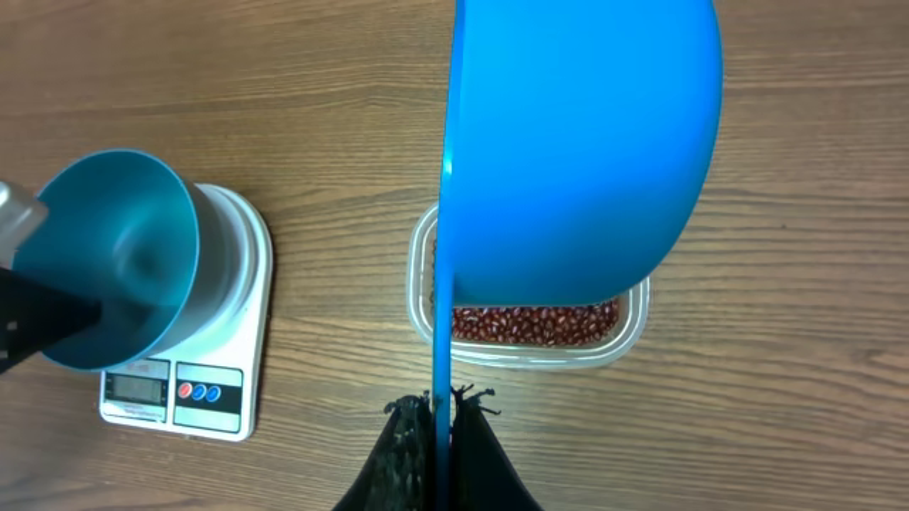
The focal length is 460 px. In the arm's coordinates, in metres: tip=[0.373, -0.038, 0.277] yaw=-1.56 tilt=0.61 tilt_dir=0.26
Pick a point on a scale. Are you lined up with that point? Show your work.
Scale: at (181, 391)
Where the gripper would land, going straight down: (506, 359)
Offset right in the image ≈ -0.285 m
Offset up in the image ≈ -0.038 m
Image right, in the arm's axes = (cos(yaw), sin(yaw)) = (cos(-1.56), sin(-1.56)) = (0.011, -1.000)
Image up, in the arm's axes = (-sin(yaw), cos(yaw)) = (1.000, 0.011)
Move = offset right × image right + offset up × image up = -0.285 × (0.011, -1.000) + (-0.038) × (1.000, 0.011) = (-0.041, 0.285) m
Goal = tip + move = (0.373, -0.038) + (-0.041, 0.285) = (0.332, 0.247) m
Distance to move = √((-0.041)² + 0.285²) = 0.288 m
Lined up (within 0.02 m)? 0.288 ≥ 0.02, so no
